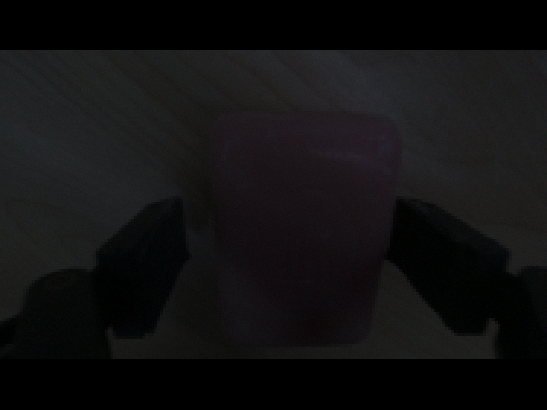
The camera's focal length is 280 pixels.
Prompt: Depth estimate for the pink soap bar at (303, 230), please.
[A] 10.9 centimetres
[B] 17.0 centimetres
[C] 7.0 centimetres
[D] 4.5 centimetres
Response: C

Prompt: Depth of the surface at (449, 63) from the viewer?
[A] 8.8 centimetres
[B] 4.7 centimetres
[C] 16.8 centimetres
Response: A

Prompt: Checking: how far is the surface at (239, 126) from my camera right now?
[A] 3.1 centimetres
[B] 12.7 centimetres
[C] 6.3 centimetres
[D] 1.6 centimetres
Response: C

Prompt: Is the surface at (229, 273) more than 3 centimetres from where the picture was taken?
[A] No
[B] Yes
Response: B

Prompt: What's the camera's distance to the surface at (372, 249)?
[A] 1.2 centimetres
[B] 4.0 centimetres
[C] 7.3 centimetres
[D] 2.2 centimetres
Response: C

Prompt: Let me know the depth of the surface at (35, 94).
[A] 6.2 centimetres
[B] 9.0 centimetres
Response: B

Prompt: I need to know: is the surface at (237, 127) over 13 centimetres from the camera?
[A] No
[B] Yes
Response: A

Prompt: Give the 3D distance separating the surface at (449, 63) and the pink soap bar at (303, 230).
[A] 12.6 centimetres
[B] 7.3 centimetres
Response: B

